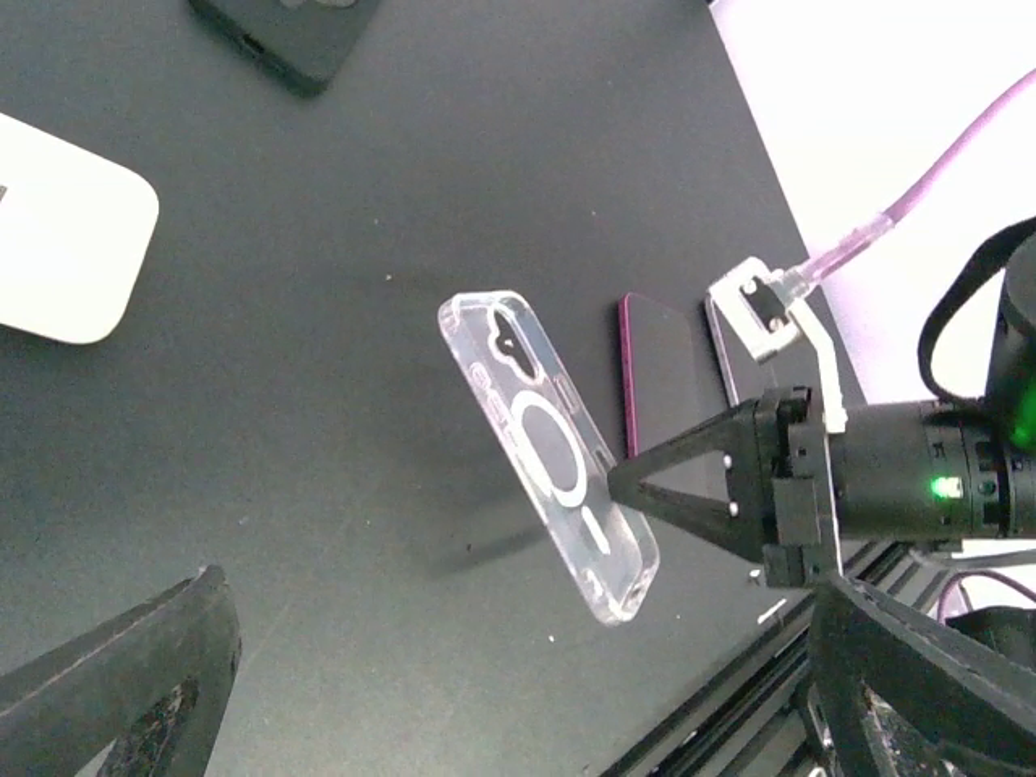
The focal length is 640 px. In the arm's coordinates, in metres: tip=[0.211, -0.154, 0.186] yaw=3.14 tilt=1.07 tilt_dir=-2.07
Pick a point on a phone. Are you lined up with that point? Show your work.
Phone: at (303, 39)
Going straight down, the gripper lands at: (190, 651)
Gap right in the image ~ -0.012 m (measured parallel to the ground, though from here the point appears right of the landing spot)
Gap up in the image ~ 0.288 m
Image right, in the arm's axes = (cos(yaw), sin(yaw)) = (cos(3.14), sin(3.14)) = (-1.000, 0.002)
Image up, in the arm's axes = (-sin(yaw), cos(yaw)) = (-0.002, -1.000)
Move = gap right * image right + gap up * image up = -0.012 * (-1.000, 0.002) + 0.288 * (-0.002, -1.000) = (0.011, -0.288) m
New position = tip + move = (0.211, -0.154) + (0.011, -0.288) = (0.222, -0.442) m
Distance to move = sqrt(0.011**2 + (-0.288)**2) = 0.288 m
Lined up (within 0.02 m)? 0.288 >= 0.02, so no
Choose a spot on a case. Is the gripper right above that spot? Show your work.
Case: at (520, 381)
Going straight down, the gripper lands at: (190, 651)
Gap right in the image ~ 0.111 m
Gap up in the image ~ 0.123 m
Image right, in the arm's axes = (cos(yaw), sin(yaw)) = (cos(3.14), sin(3.14)) = (-1.000, 0.002)
Image up, in the arm's axes = (-sin(yaw), cos(yaw)) = (-0.002, -1.000)
Move = gap right * image right + gap up * image up = 0.111 * (-1.000, 0.002) + 0.123 * (-0.002, -1.000) = (-0.111, -0.123) m
New position = tip + move = (0.211, -0.154) + (-0.111, -0.123) = (0.100, -0.277) m
Distance to move = sqrt((-0.111)**2 + (-0.123)**2) = 0.166 m
Lined up (within 0.02 m)? 0.166 >= 0.02, so no
